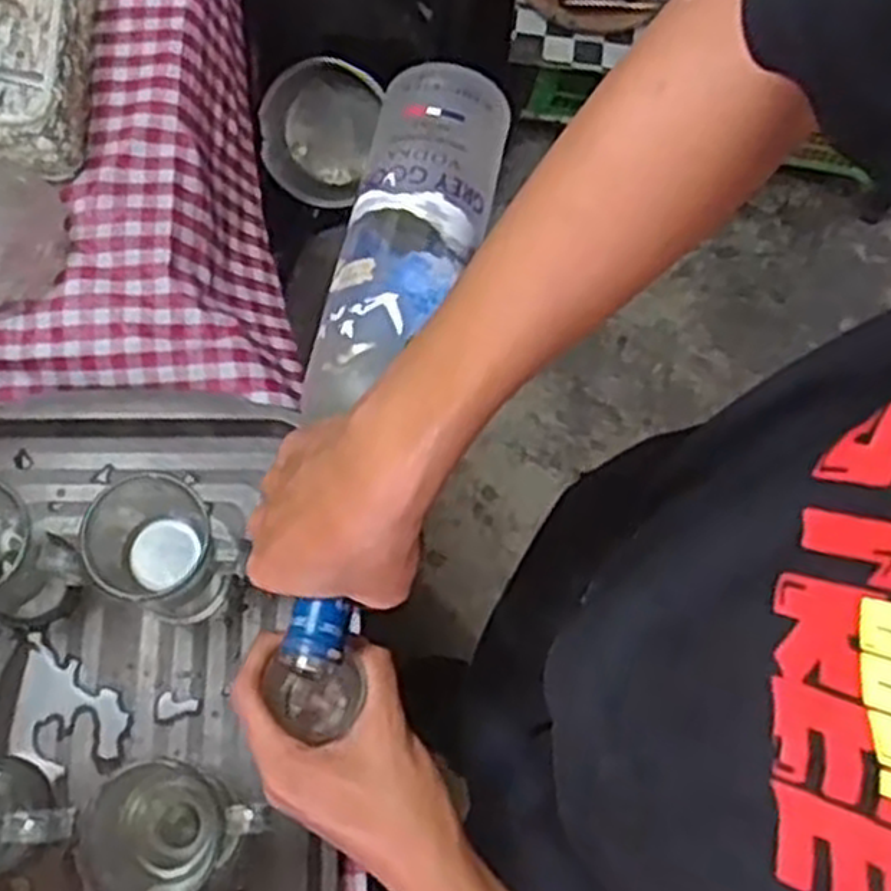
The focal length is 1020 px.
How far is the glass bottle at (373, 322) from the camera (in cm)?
53.7
